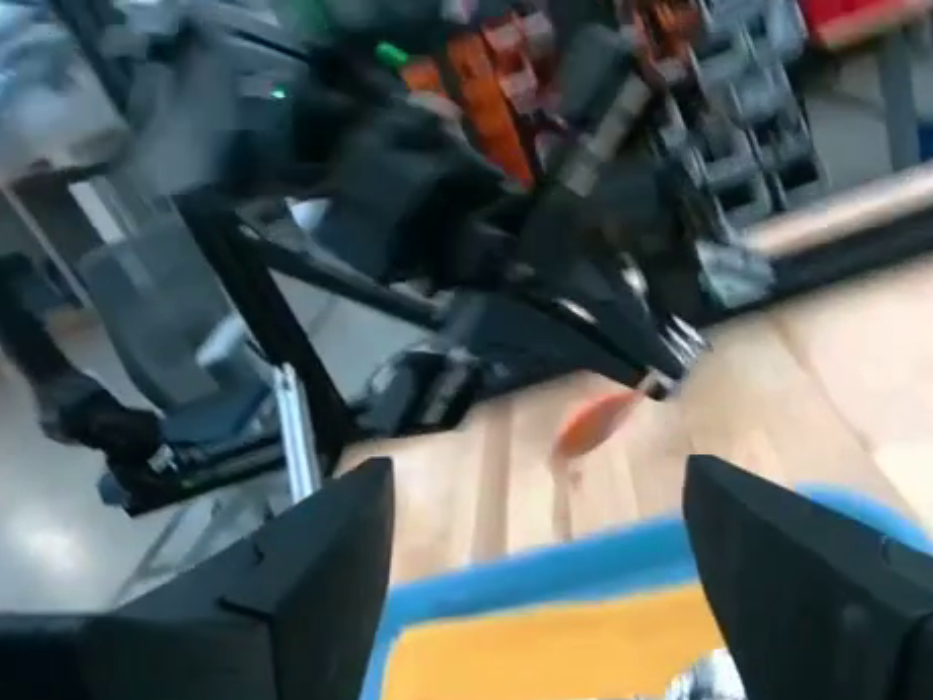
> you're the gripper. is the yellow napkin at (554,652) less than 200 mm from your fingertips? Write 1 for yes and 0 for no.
0
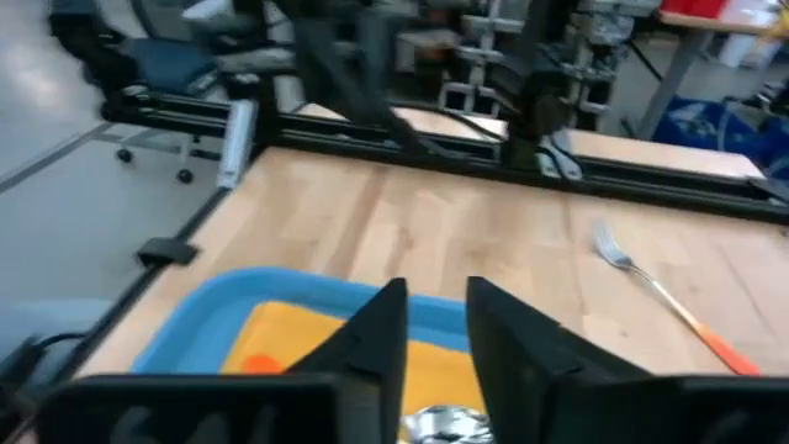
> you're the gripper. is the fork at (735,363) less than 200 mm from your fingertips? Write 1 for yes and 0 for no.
0
